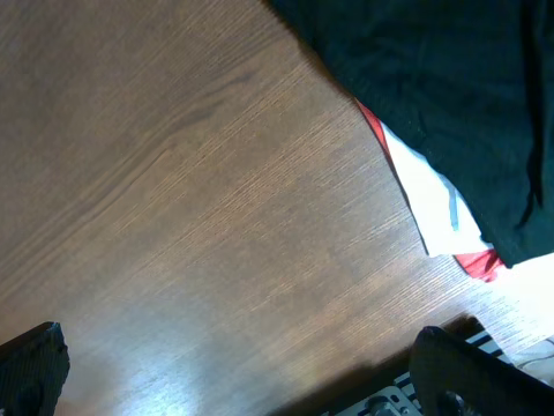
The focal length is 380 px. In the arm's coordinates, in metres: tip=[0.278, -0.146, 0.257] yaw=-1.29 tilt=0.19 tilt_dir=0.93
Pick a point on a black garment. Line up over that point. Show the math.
Black garment: pixel (479, 75)
Where the gripper would land: (273, 165)
Offset right in the picture ≈ 0.159 m
Offset up in the picture ≈ 0.079 m
Picture right, in the arm's axes = (cos(yaw), sin(yaw)) = (cos(-1.29), sin(-1.29)) = (0.277, -0.961)
Picture up, in the arm's axes = (-sin(yaw), cos(yaw)) = (0.961, 0.277)
Move = offset right × picture right + offset up × picture up = 0.159 × (0.277, -0.961) + 0.079 × (0.961, 0.277) = (0.120, -0.131) m
New position = tip + move = (0.278, -0.146) + (0.120, -0.131) = (0.398, -0.277) m
Length of the move = √(0.120² + (-0.131)²) = 0.178 m
Lined up already (within 0.02 m)? 0.178 ≥ 0.02, so no
